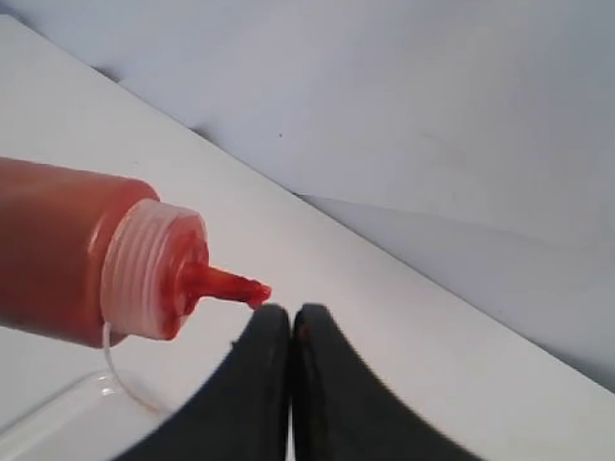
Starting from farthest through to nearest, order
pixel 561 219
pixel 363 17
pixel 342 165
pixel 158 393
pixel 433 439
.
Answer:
pixel 342 165 > pixel 363 17 > pixel 561 219 > pixel 158 393 > pixel 433 439

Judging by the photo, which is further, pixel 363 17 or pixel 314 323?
pixel 363 17

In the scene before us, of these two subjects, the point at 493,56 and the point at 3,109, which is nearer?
the point at 493,56

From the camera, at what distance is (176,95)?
2.803ft

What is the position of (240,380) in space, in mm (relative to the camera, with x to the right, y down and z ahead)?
(-9, 21, 87)

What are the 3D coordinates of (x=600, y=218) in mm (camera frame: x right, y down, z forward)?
(234, -10, 519)

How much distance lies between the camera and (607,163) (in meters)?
0.507

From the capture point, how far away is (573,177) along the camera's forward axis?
53.5 centimetres

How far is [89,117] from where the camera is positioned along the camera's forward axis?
81.8 cm

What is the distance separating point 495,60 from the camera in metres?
0.565

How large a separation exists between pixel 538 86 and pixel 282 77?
0.298 metres

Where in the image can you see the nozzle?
[231, 288]

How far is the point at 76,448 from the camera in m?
0.434

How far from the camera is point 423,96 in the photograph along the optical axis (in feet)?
2.061

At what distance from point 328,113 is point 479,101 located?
0.180 metres

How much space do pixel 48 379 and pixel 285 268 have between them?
10.33 inches

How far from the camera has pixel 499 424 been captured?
558 mm

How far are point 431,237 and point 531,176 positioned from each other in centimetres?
14.8
